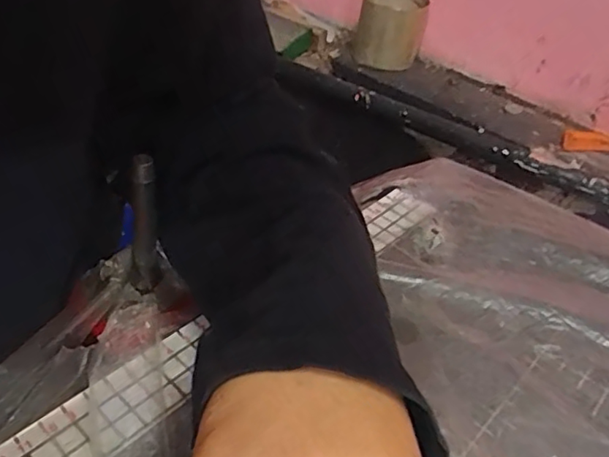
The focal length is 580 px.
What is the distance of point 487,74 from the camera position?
0.85 metres

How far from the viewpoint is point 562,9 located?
736mm

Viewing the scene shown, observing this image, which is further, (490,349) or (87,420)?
(490,349)

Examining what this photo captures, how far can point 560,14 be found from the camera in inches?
29.20

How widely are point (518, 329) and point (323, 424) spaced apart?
0.17 meters

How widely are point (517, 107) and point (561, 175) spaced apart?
14.9 centimetres

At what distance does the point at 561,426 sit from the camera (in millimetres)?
251

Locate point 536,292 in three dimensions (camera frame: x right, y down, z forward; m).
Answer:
(0.121, 0.034, 0.316)

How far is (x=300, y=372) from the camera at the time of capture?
152mm

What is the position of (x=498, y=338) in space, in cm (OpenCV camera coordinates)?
(9.2, 5.3, 28.7)

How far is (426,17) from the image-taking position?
865mm

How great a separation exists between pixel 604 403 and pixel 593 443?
0.083 ft

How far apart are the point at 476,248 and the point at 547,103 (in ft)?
1.76

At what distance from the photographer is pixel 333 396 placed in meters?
0.15

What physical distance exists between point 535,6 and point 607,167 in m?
0.23

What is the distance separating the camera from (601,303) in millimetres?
316

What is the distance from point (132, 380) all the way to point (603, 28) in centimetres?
68.3

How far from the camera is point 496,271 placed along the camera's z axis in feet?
1.06

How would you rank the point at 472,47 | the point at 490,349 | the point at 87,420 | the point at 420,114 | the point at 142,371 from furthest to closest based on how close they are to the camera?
1. the point at 472,47
2. the point at 420,114
3. the point at 490,349
4. the point at 142,371
5. the point at 87,420

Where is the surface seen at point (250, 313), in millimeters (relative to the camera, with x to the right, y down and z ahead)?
(-17, 26, 176)

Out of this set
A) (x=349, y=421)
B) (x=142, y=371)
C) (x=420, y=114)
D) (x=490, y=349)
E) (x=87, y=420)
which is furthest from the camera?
(x=420, y=114)

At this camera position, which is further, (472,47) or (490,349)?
(472,47)

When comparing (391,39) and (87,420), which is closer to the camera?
(87,420)
